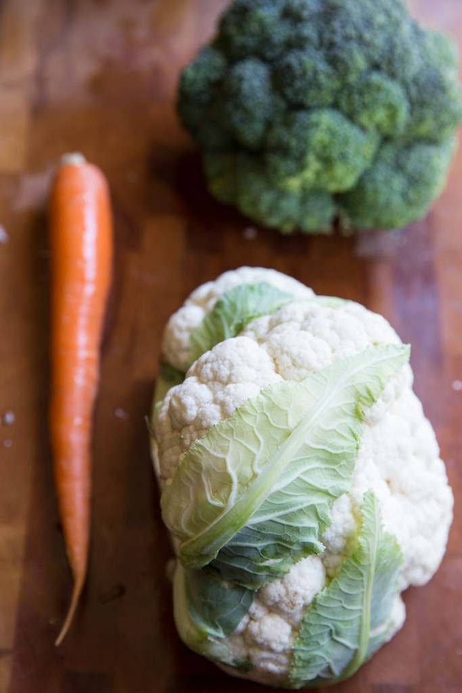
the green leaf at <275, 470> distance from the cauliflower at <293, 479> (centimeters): 0.8
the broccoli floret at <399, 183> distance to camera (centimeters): 51.1
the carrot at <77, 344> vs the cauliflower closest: cauliflower
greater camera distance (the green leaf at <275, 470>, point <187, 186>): point <187, 186>
